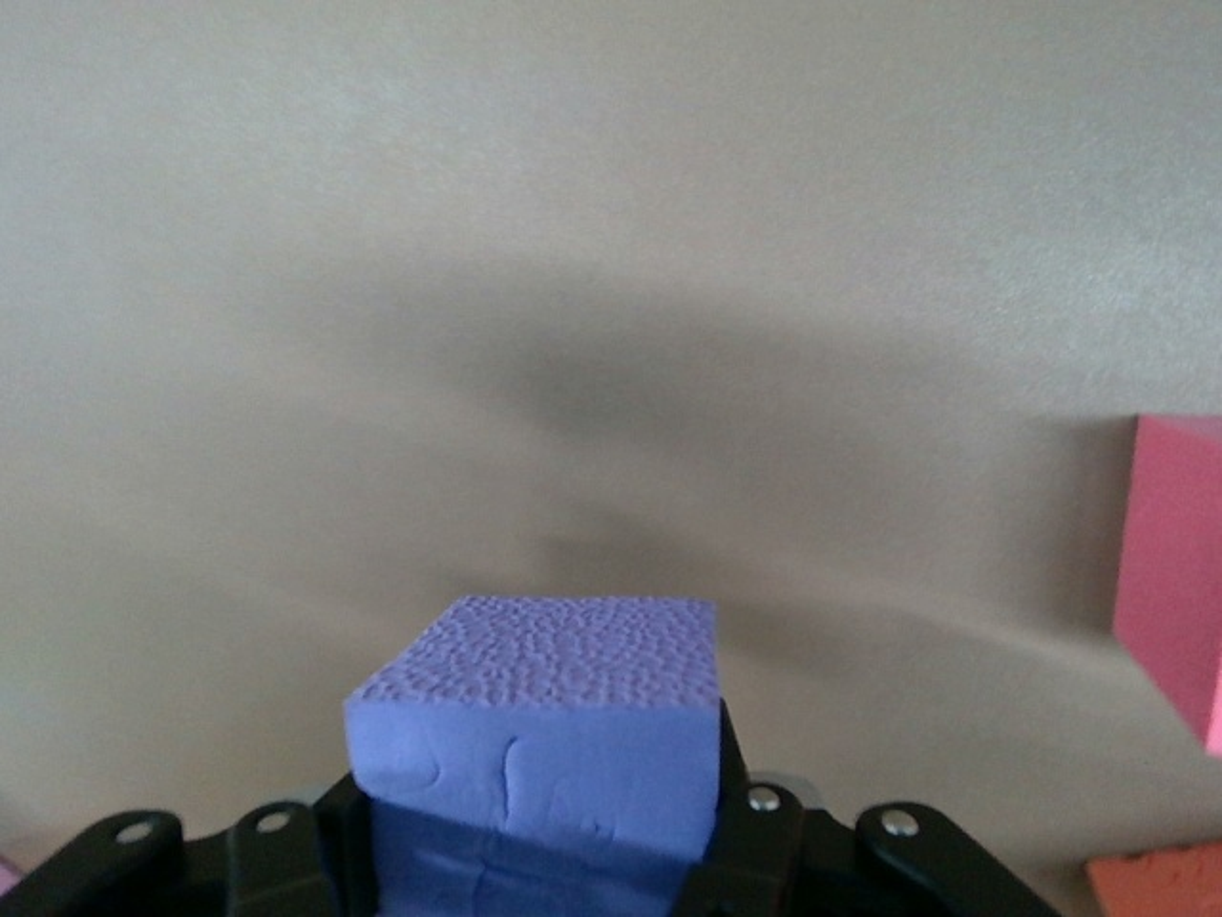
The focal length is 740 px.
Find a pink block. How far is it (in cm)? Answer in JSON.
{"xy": [1169, 597], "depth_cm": 16.8}
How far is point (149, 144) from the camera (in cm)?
28.2
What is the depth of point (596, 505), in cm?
24.4
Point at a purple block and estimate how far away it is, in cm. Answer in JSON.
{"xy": [537, 740], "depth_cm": 10.8}
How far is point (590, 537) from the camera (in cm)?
24.7
